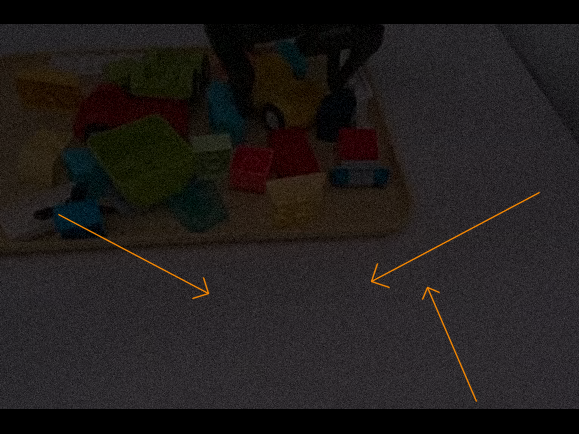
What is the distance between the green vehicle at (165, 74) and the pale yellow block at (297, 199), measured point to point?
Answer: around 7.5 inches
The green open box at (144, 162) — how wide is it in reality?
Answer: around 2.7 inches
